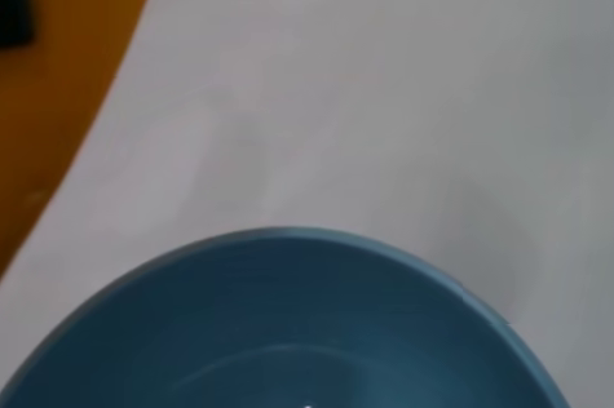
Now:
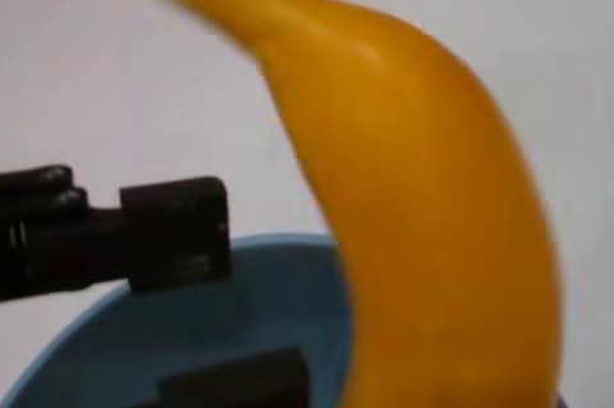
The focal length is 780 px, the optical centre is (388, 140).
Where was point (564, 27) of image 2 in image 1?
out of view
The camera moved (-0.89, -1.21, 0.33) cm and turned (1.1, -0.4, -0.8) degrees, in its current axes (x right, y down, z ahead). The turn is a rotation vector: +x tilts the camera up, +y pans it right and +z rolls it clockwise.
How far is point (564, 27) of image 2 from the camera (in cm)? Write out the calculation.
Match in image 1: out of view, so can't triangulate
Estimated depth ~ 39.1 cm
